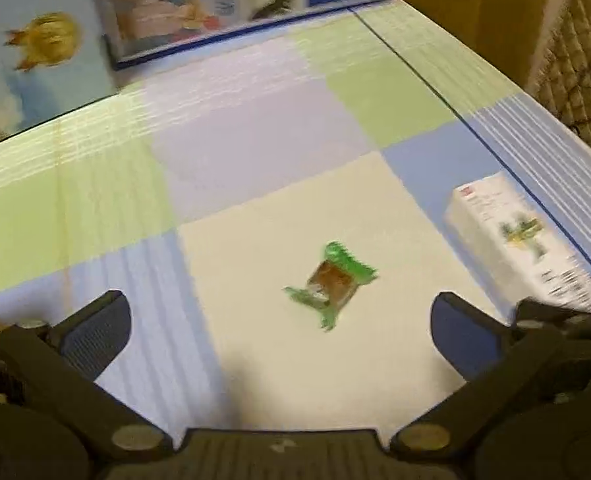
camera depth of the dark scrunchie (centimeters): Not in view.
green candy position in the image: 331,282
